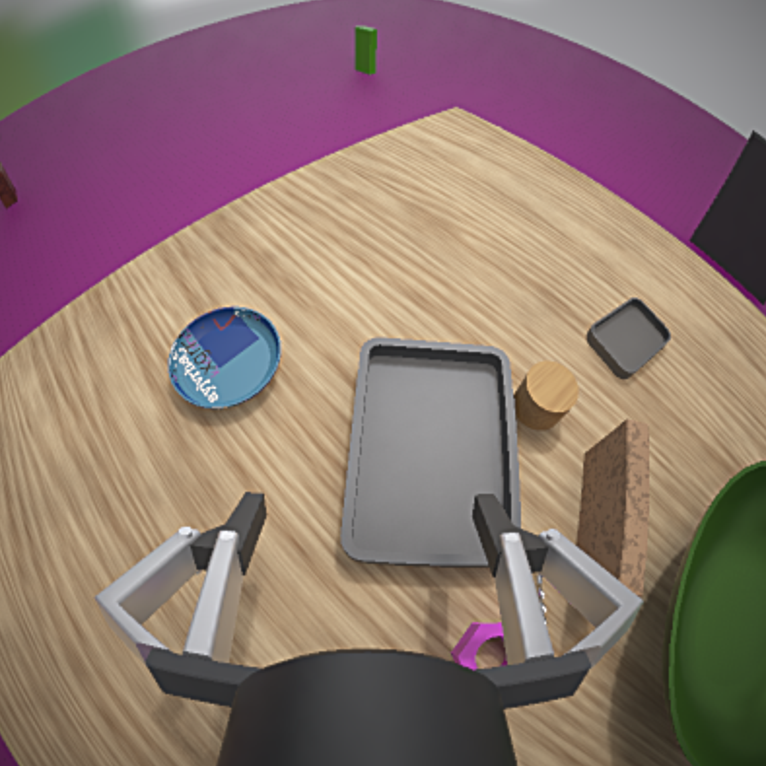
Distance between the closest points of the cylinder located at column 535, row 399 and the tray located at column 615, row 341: 0.050 metres
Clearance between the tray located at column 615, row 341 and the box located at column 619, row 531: 0.062 metres
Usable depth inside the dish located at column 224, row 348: 0.009 metres
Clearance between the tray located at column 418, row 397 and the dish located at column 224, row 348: 0.046 metres
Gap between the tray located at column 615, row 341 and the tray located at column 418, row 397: 0.073 metres
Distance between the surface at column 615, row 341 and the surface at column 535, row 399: 0.105 metres
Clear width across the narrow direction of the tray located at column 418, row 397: 0.077 metres
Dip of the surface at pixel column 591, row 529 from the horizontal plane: 90°
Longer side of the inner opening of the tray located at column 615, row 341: 0.065 metres
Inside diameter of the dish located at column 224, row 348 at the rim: 0.069 metres
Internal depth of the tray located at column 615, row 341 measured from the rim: 0.008 metres
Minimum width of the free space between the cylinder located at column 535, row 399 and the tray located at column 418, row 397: 0.005 metres
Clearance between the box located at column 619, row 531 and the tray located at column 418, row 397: 0.038 metres
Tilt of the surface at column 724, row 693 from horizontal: 5°
